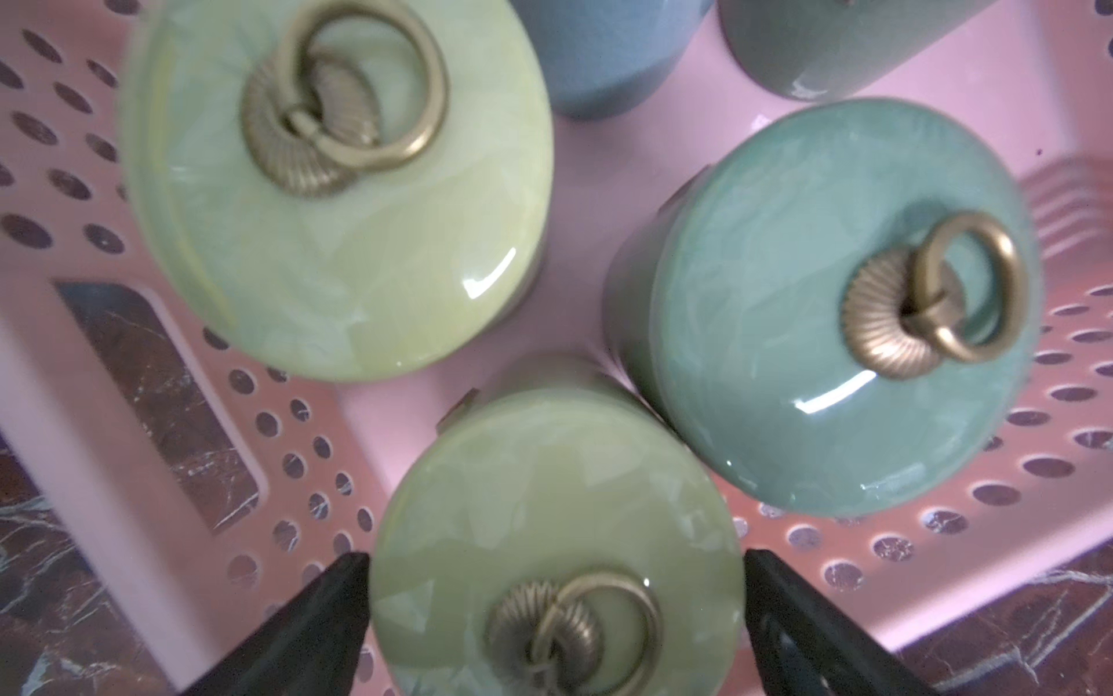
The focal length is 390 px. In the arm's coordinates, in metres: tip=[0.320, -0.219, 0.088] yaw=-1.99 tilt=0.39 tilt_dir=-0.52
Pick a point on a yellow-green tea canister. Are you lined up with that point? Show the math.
Yellow-green tea canister: pixel (543, 482)
Going straight down, the gripper lands at: (556, 566)
Error right in the picture ≈ -0.004 m
Error up in the picture ≈ 0.028 m
Picture right, in the arm's axes = (cos(yaw), sin(yaw)) = (cos(-1.99), sin(-1.99)) = (-0.407, -0.913)
Picture up, in the arm's axes = (-sin(yaw), cos(yaw)) = (0.913, -0.407)
Move = error right × picture right + error up × picture up = -0.004 × (-0.407, -0.913) + 0.028 × (0.913, -0.407) = (0.027, -0.008) m
Goal = tip + move = (0.320, -0.219) + (0.027, -0.008) = (0.347, -0.227) m
Length of the move = √(0.027² + (-0.008)²) = 0.028 m
Lined up (within 0.02 m)? 0.028 ≥ 0.02, so no
